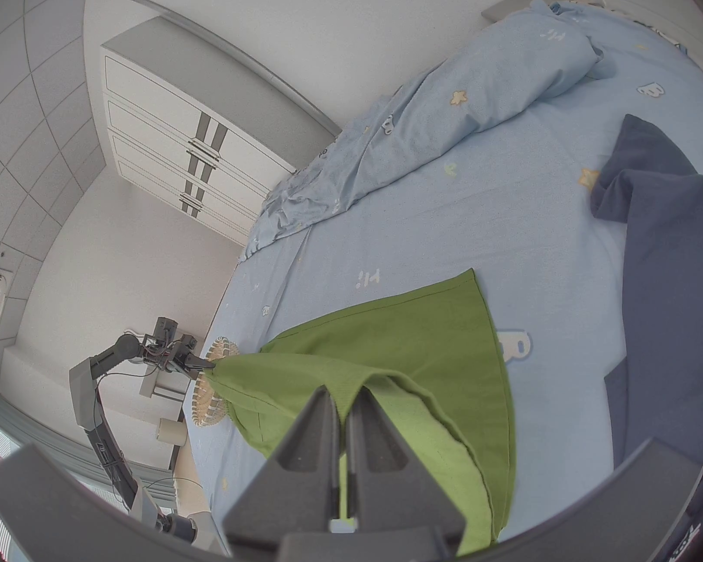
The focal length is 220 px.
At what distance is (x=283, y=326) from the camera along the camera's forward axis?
0.51 metres

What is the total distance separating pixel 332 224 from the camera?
0.58 meters

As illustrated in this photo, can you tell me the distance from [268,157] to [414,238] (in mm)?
1193

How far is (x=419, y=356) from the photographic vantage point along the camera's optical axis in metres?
0.24

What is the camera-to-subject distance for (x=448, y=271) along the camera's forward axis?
269 millimetres

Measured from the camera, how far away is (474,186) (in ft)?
0.95

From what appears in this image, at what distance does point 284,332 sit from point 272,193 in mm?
979

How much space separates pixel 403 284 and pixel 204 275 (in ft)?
10.18

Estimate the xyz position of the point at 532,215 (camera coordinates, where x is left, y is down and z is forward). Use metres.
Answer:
(-0.206, -0.071, 0.210)

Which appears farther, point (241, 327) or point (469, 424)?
point (241, 327)

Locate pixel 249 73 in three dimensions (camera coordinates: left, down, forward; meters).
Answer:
(0.635, -1.328, 1.014)

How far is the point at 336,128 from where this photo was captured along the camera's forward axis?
1.37 meters

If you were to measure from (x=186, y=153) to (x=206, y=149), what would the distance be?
230mm

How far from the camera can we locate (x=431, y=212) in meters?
0.33

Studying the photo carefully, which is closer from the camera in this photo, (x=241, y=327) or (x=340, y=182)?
(x=340, y=182)

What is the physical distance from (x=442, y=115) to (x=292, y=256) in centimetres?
53.8

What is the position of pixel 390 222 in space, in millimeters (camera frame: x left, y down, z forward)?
(-72, -104, 397)

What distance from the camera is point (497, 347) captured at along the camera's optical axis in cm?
19.0

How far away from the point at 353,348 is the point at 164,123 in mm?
1720

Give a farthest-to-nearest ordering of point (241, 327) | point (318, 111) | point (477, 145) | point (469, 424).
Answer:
point (318, 111) → point (241, 327) → point (477, 145) → point (469, 424)

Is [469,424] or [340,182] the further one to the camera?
[340,182]

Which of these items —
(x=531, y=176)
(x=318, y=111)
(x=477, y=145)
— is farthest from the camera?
(x=318, y=111)

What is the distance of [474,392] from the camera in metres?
0.18
